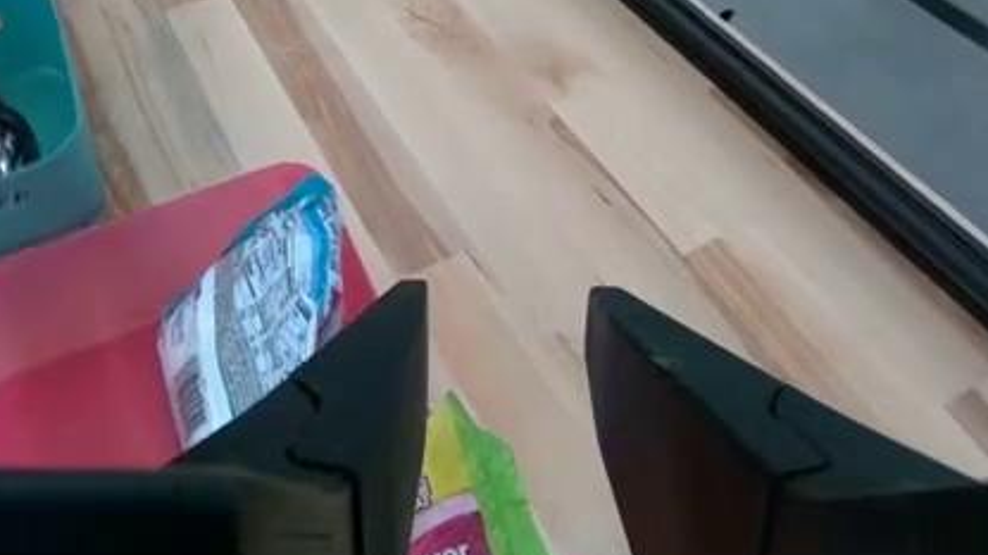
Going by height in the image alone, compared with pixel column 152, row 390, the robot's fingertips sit higher.
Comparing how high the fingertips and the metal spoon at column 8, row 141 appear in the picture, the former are lower.
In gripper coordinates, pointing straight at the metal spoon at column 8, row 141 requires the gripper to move down.
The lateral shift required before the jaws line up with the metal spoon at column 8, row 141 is 24.0 centimetres to the left.
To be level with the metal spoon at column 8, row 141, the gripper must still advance 29.7 centimetres.
